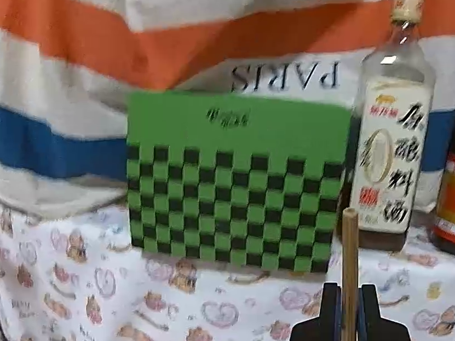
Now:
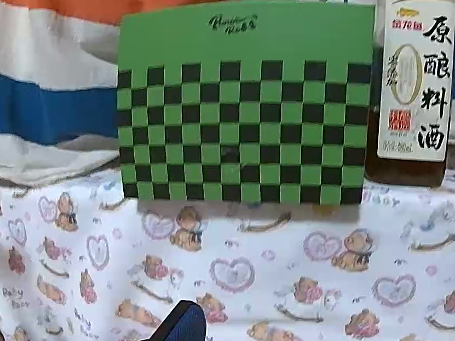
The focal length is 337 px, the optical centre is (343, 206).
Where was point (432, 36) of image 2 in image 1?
[406, 122]
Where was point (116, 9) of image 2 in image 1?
[123, 62]
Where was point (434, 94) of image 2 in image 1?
[402, 176]
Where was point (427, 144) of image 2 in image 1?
[391, 217]
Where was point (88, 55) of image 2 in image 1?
[97, 103]
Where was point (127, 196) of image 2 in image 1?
[134, 245]
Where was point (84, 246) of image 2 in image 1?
[91, 275]
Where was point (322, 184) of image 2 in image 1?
[296, 256]
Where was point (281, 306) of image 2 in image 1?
[258, 340]
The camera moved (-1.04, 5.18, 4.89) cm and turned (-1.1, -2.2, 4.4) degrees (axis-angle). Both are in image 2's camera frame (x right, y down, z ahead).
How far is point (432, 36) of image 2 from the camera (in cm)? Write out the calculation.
In image 1: (406, 122)
Lens distortion: too large to triangulate
Depth by eye: about 24.0 cm
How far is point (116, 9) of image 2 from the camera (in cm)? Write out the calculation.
In image 1: (123, 62)
Lens distortion: too large to triangulate
Depth by eye: about 21.5 cm
